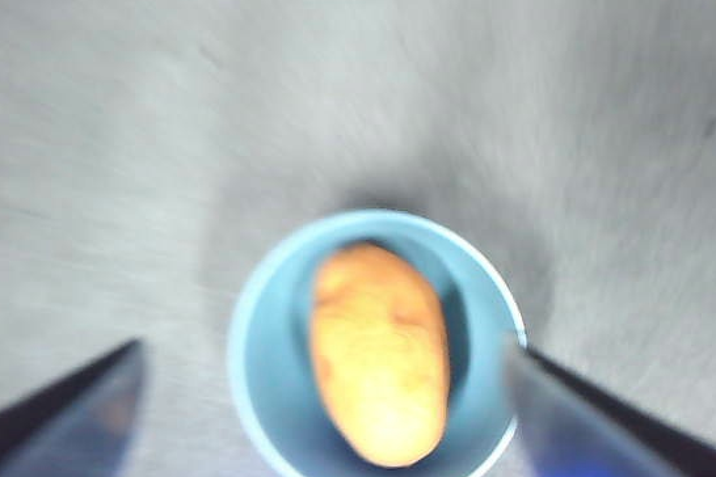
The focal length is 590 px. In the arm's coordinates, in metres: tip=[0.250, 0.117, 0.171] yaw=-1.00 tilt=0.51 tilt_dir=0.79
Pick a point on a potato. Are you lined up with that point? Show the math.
Potato: pixel (380, 354)
Where the gripper would land: (362, 335)
Error right in the image ≈ 0.007 m
Error up in the image ≈ -0.007 m
Image right, in the arm's axes = (cos(yaw), sin(yaw)) = (cos(-1.00), sin(-1.00)) = (0.540, -0.841)
Image up, in the arm's axes = (-sin(yaw), cos(yaw)) = (0.841, 0.540)
Move = error right · image right + error up · image up = 0.007 · (0.540, -0.841) + (-0.007) · (0.841, 0.540) = (-0.002, -0.010) m
New position = tip + move = (0.250, 0.117) + (-0.002, -0.010) = (0.248, 0.107) m
Distance to move = √((-0.002)² + (-0.010)²) = 0.010 m
Lined up (within 0.02 m)? 0.010 < 0.02, so yes
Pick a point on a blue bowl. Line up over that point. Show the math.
Blue bowl: pixel (277, 412)
Where the gripper would land: (362, 335)
Error right in the image ≈ -0.039 m
Error up in the image ≈ -0.035 m
Image right, in the arm's axes = (cos(yaw), sin(yaw)) = (cos(-1.00), sin(-1.00)) = (0.540, -0.841)
Image up, in the arm's axes = (-sin(yaw), cos(yaw)) = (0.841, 0.540)
Move = error right · image right + error up · image up = -0.039 · (0.540, -0.841) + (-0.035) · (0.841, 0.540) = (-0.050, 0.014) m
New position = tip + move = (0.250, 0.117) + (-0.050, 0.014) = (0.200, 0.131) m
Distance to move = √((-0.050)² + 0.014²) = 0.052 m
Lined up before moving (within 0.02 m)? 0.052 ≥ 0.02, so no
